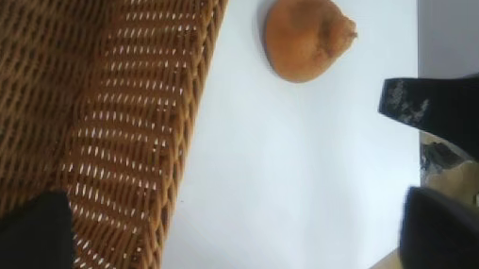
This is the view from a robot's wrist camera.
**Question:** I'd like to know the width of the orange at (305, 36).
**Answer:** I'd put it at 8.3 cm.

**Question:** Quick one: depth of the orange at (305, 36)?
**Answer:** I'd estimate 43.7 cm.

